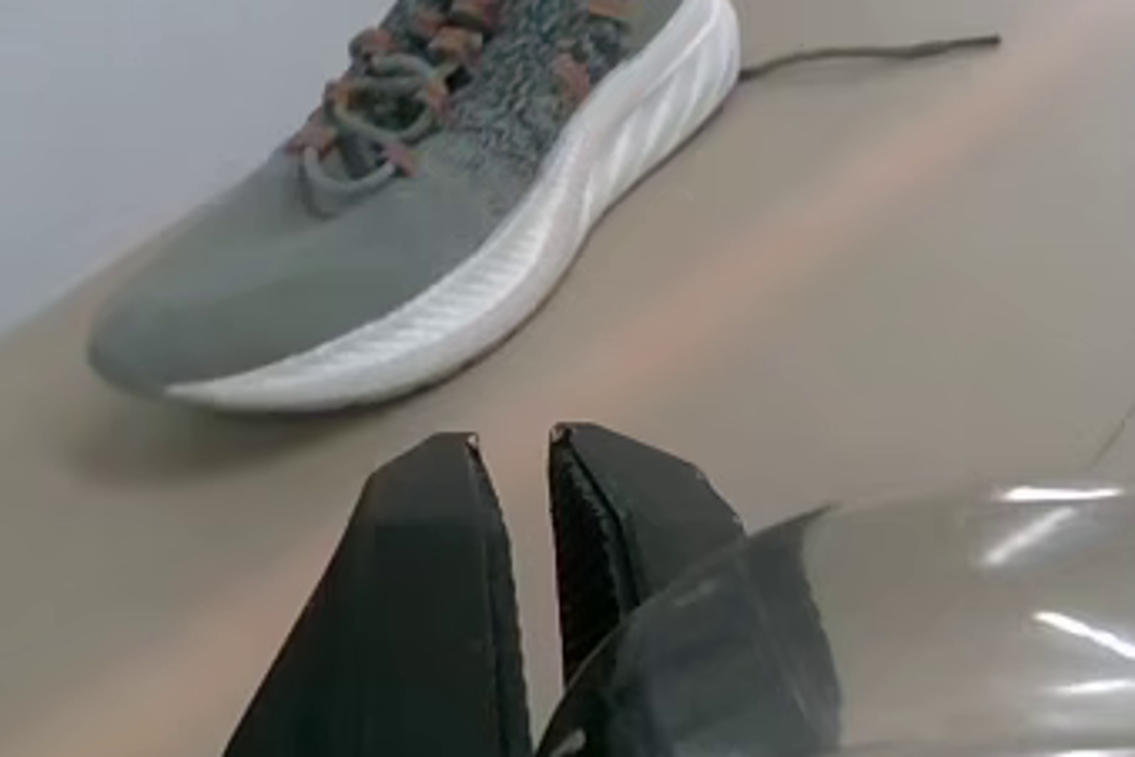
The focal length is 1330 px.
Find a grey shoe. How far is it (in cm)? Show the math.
Position in the image: (564, 48)
Edges: (332, 82), (562, 277)
Span in pixels = sqrt((562 - 332)^2 + (277 - 82)^2) = 302 px
Actual span: about 9.6 cm
Depth = focal length * actual span / span in pixels = 1330 * 9.6 / 302 = 42.3 cm
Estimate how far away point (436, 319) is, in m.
0.365
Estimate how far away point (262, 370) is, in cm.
35.4
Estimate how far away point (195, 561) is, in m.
0.345
